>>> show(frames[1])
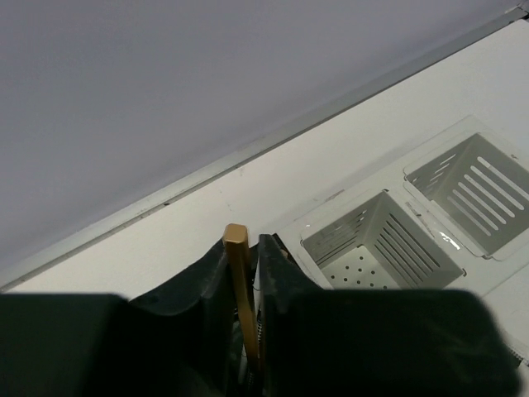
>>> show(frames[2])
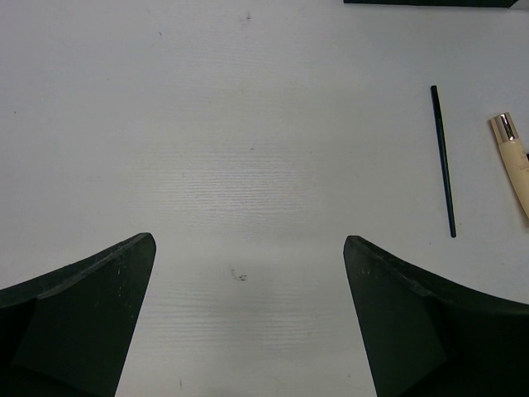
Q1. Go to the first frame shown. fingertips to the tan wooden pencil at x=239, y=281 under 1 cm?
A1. no

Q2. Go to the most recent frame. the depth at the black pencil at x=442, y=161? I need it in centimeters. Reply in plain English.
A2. Approximately 33.6 cm.

